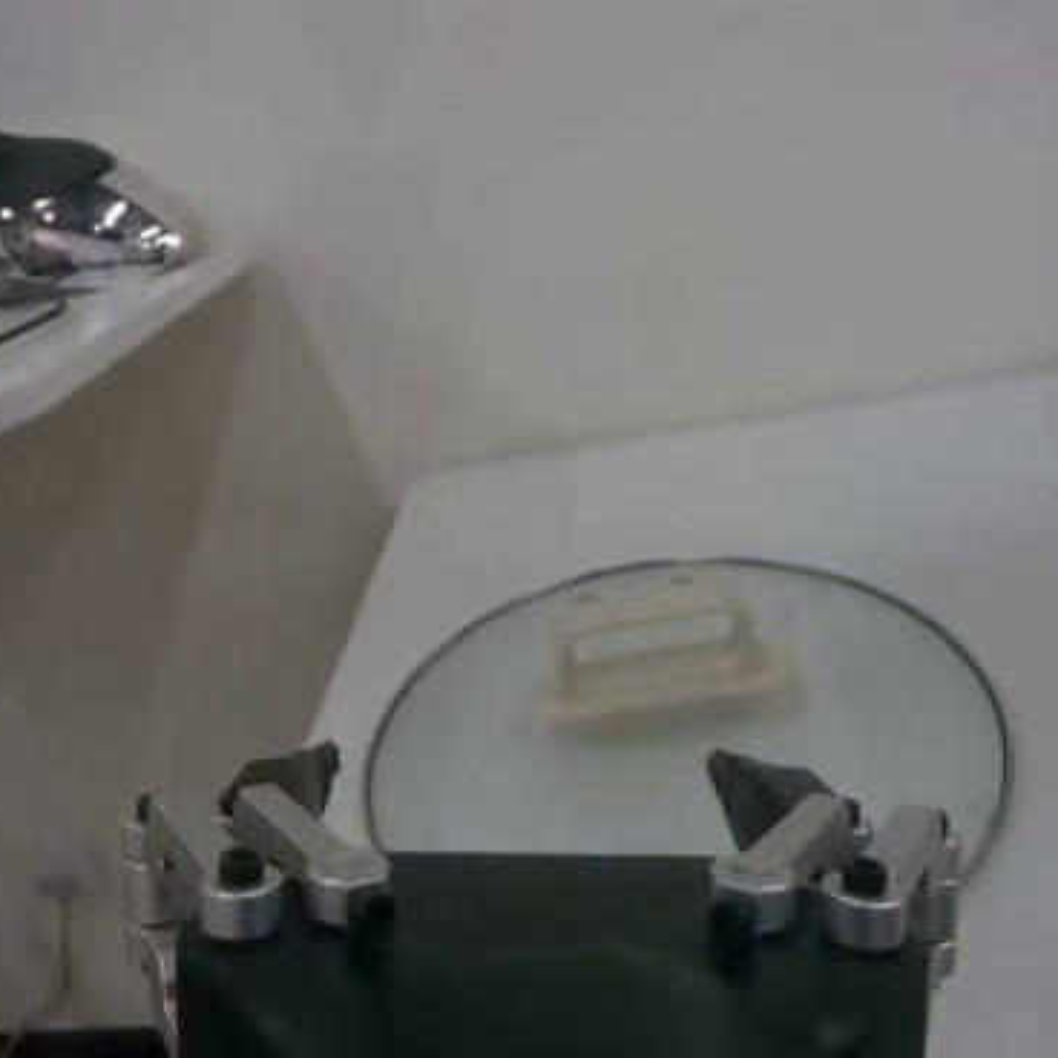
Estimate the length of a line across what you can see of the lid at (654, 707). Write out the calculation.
Real size ≈ 28.4 cm
Edge pixels: (394, 701), (1000, 716)
Size in pixels = sqrt((1000 - 394)^2 + (716 - 701)^2) = 606 px
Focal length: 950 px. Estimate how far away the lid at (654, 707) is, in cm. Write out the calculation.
Depth = focal length * real size / size in pixels = 950 * 28.4 / 606 = 44.5 cm
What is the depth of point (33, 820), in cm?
102.1
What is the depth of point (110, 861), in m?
1.041
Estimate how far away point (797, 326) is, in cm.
68.8
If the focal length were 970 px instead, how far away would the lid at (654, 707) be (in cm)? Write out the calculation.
Depth = focal length * real size / size in pixels = 970 * 28.4 / 606 = 45.5 cm
